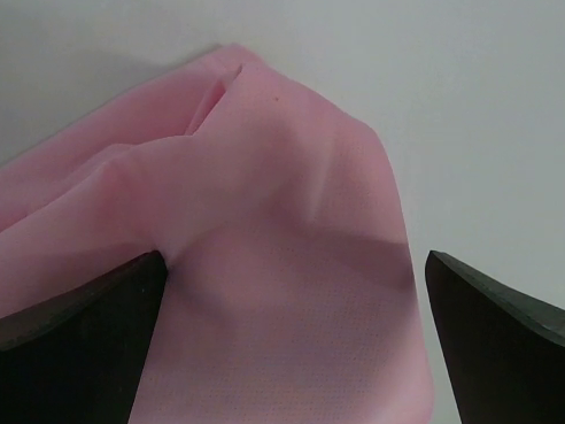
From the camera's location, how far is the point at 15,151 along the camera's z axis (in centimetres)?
16.3

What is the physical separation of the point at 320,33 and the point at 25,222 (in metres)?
0.155

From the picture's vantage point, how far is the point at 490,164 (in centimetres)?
28.2

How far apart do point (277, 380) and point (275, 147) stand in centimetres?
7.7

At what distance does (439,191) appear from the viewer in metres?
0.261

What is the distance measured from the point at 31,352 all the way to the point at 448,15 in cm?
26.9

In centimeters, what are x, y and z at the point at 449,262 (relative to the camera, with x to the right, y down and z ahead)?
(5.0, 1.5, 13.2)

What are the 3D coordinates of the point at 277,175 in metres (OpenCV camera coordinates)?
(-0.002, -0.012, 0.152)

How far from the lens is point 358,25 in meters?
0.230

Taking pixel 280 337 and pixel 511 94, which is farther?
pixel 511 94

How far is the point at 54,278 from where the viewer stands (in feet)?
0.451

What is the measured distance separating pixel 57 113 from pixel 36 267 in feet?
0.208

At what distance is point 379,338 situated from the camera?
15.3 cm

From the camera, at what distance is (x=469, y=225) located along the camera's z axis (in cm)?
27.5

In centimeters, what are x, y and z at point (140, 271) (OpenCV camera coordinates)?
(-4.0, 1.7, 13.0)

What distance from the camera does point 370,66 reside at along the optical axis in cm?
23.4

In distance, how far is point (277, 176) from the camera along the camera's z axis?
152 mm

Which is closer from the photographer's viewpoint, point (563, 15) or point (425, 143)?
point (425, 143)

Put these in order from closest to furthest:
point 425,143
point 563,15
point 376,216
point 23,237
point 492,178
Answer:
1. point 23,237
2. point 376,216
3. point 425,143
4. point 492,178
5. point 563,15

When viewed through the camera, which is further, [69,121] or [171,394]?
[69,121]

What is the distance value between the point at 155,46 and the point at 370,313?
0.134 m

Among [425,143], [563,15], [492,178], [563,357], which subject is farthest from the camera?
[563,15]

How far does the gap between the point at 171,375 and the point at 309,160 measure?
0.084 meters
